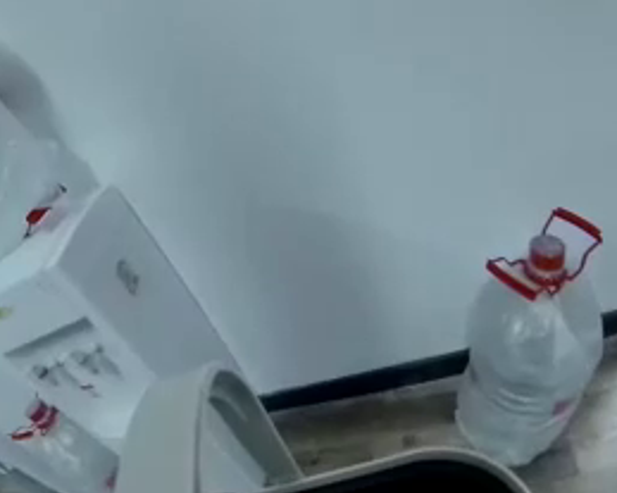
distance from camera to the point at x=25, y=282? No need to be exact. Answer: 39 cm.
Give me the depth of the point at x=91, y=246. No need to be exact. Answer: 49 cm.
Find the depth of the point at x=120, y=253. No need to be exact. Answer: 56 cm.
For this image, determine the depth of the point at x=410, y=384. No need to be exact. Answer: 96 cm.
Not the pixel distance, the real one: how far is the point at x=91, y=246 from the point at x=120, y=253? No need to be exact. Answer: 7 cm.
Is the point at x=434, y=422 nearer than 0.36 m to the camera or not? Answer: No.
